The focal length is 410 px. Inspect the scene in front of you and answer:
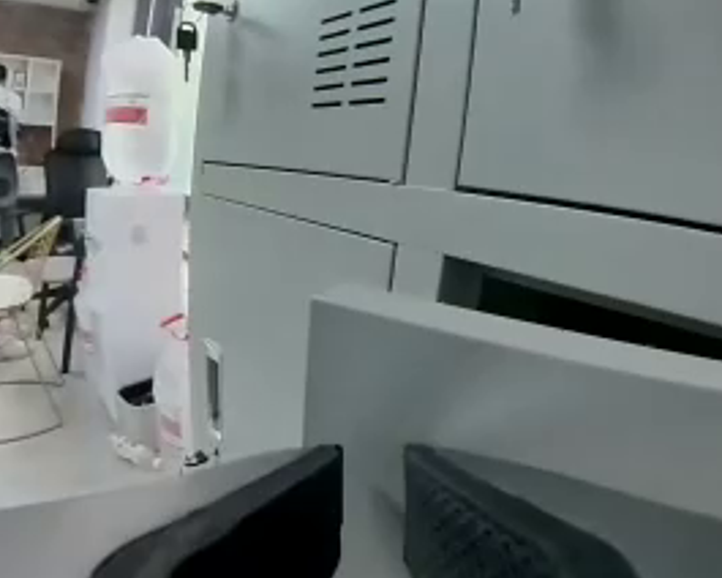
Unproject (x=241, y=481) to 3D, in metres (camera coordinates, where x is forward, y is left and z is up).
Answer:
(0.090, 0.028, -0.045)

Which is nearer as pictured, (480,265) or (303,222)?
(480,265)

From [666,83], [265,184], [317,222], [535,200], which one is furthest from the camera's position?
[265,184]

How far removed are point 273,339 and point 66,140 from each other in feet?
9.690

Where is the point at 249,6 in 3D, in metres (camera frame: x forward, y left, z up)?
(0.297, 0.097, 0.238)

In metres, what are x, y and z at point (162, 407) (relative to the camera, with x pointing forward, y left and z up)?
(1.119, 0.573, -0.350)

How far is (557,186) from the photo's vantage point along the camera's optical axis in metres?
0.147

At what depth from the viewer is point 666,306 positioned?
0.123 meters

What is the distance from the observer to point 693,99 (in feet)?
0.346

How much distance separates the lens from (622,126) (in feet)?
0.409

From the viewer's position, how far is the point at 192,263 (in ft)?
1.371

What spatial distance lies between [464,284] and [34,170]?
481.8cm

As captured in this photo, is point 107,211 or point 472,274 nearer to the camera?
point 472,274

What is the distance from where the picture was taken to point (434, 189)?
0.619ft

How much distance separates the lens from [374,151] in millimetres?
214

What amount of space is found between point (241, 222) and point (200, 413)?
253 mm

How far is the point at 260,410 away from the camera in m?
0.341

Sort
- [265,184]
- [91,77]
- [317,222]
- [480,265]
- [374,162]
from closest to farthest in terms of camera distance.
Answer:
[480,265], [374,162], [317,222], [265,184], [91,77]

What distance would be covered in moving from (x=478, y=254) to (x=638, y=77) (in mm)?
96

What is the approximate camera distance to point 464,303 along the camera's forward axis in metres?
0.199

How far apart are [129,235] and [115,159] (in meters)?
0.276

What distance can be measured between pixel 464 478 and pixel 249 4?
37.2 centimetres

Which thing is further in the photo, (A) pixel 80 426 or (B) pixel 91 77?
(B) pixel 91 77
